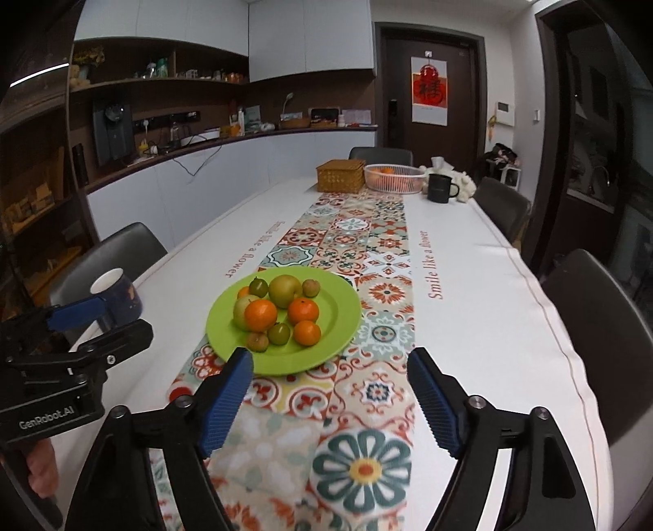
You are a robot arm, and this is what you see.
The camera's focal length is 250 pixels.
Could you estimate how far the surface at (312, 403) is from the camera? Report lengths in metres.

Roughly 0.245 metres.

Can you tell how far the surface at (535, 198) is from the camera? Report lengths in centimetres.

Roughly 129.2 centimetres.

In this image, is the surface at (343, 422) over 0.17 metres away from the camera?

Yes.

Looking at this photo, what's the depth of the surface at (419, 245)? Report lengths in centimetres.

Roughly 53.0 centimetres.

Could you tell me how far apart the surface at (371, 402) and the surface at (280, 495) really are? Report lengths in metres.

Roughly 0.136 metres.

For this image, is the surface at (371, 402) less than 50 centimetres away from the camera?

Yes.

